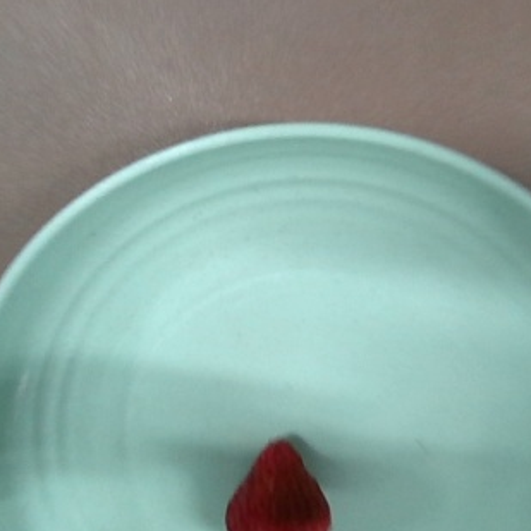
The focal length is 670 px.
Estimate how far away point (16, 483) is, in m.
0.197
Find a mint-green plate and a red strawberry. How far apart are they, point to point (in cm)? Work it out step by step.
Mint-green plate: pixel (351, 291), depth ≈ 19.2 cm
Red strawberry: pixel (279, 511), depth ≈ 18.7 cm
Offset in the image plane ≈ 6.5 cm
Depth offset = 19.2 - 18.7 = 0.5 cm
Total distance = sqrt(offset in the image plane^2 + depth offset^2) = sqrt(6.5^2 + 0.5^2) = 6.5 cm
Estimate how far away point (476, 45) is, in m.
0.178
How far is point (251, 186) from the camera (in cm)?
17.9
